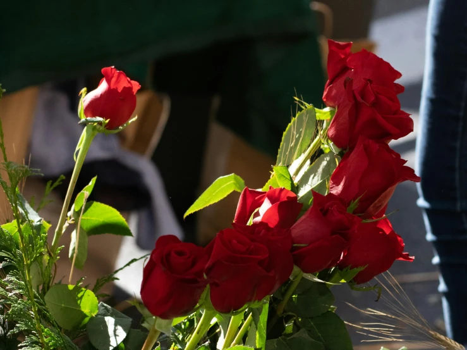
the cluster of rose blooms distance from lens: 0.694 metres
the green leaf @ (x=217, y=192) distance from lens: 0.815 metres
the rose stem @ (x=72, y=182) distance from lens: 0.786 metres
